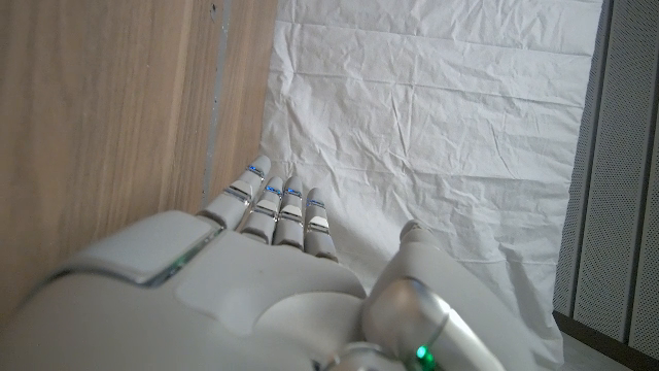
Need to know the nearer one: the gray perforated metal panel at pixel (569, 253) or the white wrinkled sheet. The white wrinkled sheet.
